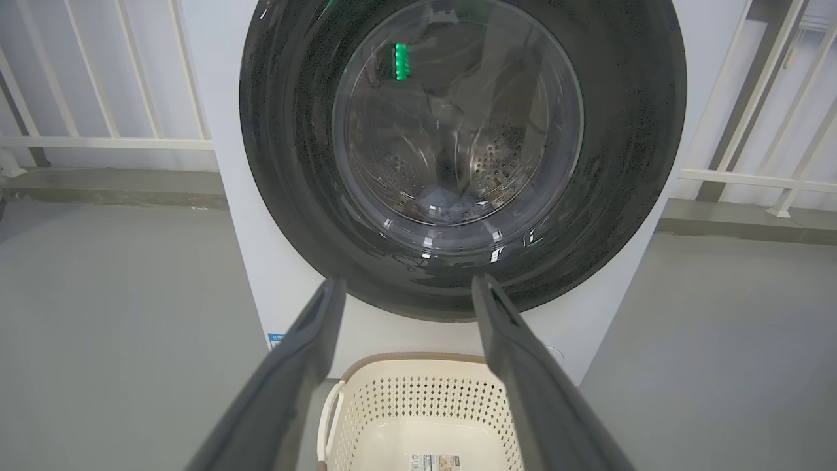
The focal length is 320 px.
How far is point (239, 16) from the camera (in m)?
0.299
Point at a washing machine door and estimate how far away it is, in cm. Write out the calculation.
Location: (294, 164)
Edges: (248, 161), (673, 161)
Apparent size = 673 - 248 = 425 px
Real size ≈ 44.9 cm
Depth = focal length · real size / apparent size = 320 · 44.9 / 425 = 33.8 cm
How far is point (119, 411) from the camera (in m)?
0.511
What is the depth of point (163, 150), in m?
1.144
